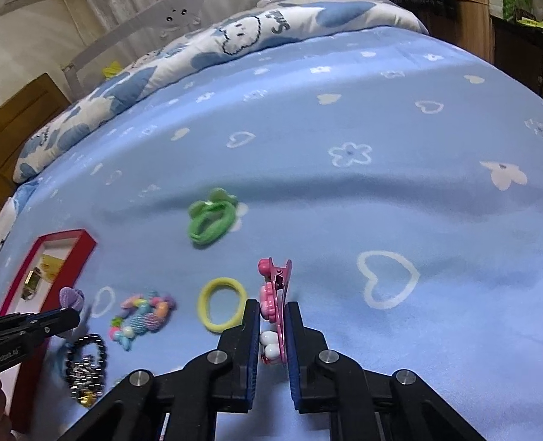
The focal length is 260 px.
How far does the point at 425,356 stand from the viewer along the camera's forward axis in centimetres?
9.5

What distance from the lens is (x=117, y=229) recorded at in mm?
274

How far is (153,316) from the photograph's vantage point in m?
0.165

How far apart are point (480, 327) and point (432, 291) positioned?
0.037 metres

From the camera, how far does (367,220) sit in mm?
168

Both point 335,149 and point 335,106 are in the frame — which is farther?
point 335,106

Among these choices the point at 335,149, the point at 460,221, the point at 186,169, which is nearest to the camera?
the point at 460,221

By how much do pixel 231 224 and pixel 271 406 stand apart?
145 mm

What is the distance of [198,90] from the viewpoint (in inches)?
22.31

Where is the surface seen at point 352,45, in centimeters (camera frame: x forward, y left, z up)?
(53.0, -21.1, 46.4)

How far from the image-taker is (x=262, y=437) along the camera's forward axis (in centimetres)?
9.3

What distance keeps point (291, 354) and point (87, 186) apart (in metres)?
0.538

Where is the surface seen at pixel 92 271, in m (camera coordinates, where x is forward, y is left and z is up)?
(0.239, 0.208, -0.055)

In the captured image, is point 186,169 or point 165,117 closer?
point 186,169

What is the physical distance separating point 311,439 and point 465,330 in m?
0.096

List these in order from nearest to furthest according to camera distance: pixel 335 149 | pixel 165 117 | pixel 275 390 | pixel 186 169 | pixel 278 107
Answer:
pixel 275 390 → pixel 335 149 → pixel 186 169 → pixel 278 107 → pixel 165 117

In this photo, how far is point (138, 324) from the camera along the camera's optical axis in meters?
0.167

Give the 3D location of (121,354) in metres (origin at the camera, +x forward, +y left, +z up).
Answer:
(0.154, 0.118, -0.102)

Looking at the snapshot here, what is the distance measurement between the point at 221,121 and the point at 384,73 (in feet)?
0.934

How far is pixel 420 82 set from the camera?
11.74 inches

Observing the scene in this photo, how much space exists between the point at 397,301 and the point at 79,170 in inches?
29.23

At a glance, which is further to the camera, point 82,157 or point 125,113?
point 125,113

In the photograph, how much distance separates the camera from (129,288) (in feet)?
0.664
